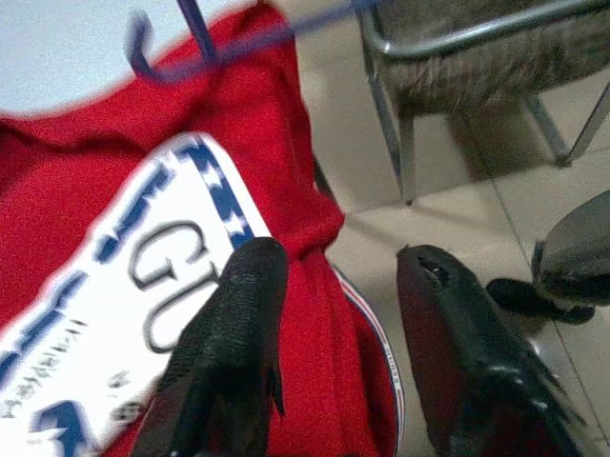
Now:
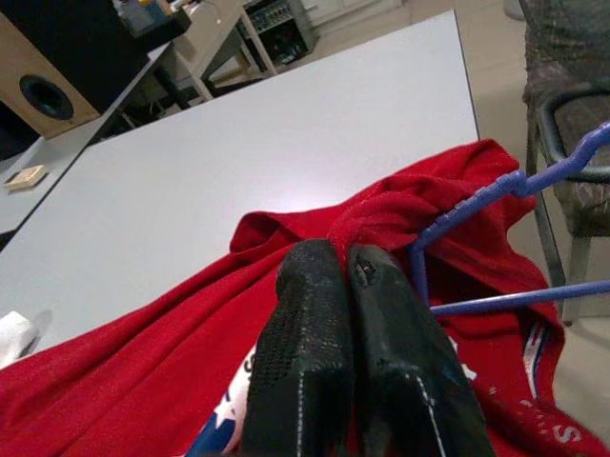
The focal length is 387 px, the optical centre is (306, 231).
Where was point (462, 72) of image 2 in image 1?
out of view
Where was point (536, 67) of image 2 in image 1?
out of view
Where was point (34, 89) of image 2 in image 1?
out of view
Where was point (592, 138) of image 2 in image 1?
moved
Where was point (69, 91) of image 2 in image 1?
out of view
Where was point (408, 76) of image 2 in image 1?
out of view
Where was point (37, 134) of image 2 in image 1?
out of view
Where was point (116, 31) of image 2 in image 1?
out of view
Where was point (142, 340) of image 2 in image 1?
out of view
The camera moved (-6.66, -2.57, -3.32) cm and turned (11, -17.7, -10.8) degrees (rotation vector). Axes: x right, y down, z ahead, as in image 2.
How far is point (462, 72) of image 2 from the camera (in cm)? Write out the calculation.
In image 1: out of view, so can't triangulate
Depth by eye ≈ 41.0 cm
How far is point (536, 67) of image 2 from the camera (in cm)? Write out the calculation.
In image 1: out of view, so can't triangulate
Depth by eye ≈ 79.1 cm
